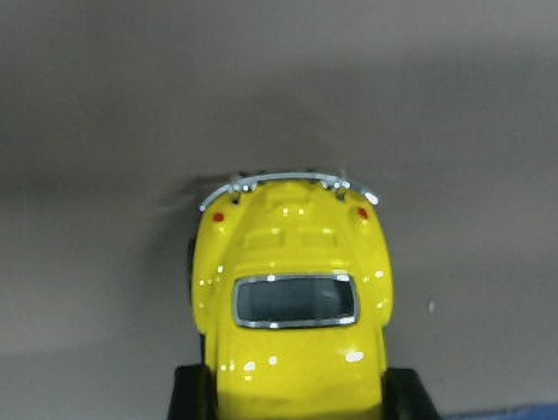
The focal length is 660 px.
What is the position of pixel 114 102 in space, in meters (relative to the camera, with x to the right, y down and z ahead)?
(-0.040, -0.026, 0.157)

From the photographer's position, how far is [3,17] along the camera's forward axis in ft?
0.486

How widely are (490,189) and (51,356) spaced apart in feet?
0.412

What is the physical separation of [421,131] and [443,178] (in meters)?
0.014

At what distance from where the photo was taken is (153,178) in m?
0.164

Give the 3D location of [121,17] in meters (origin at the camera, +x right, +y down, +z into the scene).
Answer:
(-0.037, -0.045, 0.150)

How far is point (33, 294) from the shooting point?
173 mm

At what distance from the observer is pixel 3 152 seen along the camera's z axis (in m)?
0.159

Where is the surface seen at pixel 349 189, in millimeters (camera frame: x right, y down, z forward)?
(17, -5, 164)

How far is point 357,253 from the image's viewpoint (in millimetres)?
152

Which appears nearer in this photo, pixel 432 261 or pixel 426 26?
pixel 426 26

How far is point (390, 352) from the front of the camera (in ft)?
0.617

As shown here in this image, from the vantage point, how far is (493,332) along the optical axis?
18.8 centimetres

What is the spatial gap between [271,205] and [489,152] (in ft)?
0.191

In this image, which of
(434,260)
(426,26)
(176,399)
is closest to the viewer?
(176,399)

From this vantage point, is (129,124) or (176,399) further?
(129,124)

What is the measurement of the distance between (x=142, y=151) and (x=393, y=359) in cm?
9.1

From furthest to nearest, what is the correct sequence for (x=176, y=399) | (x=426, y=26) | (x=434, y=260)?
(x=434, y=260), (x=426, y=26), (x=176, y=399)

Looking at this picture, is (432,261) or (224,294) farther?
(432,261)

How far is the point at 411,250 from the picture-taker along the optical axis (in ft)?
0.581

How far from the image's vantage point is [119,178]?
0.164 meters

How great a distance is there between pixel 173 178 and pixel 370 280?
55mm

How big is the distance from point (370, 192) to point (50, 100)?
0.083 m
